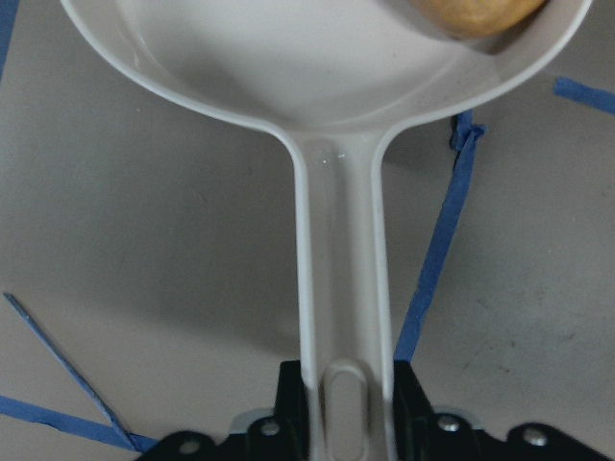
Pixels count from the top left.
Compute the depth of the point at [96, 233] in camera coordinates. Looks like 0.226 meters.
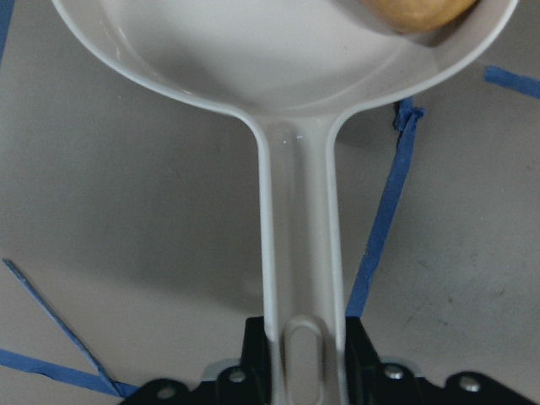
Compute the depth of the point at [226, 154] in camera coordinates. Looks like 0.224 meters.
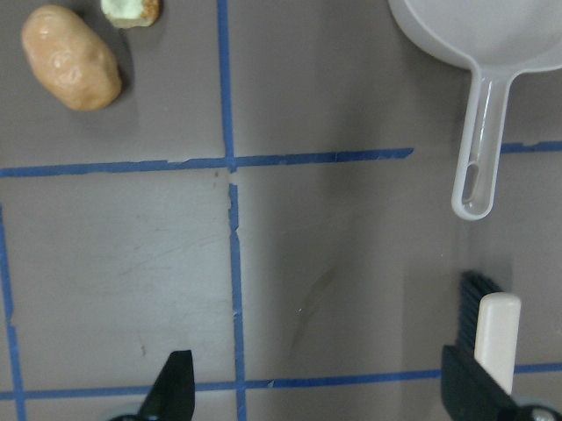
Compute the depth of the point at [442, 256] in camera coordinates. Looks like 0.428 meters.
